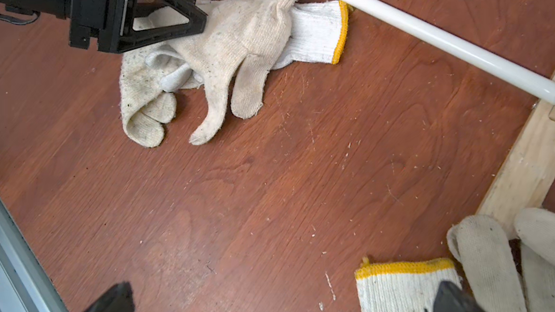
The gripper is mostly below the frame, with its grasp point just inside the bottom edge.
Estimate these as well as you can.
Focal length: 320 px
Ignoring sideways offset, the white rod at <505, 70> is ahead of the fingertips along the approach axis by 176 mm.
To bring the tool in line with the white rod at <505, 70>, nudge it right.
The gripper, to aim squarely at the white rod at <505, 70>, must move in the image up.
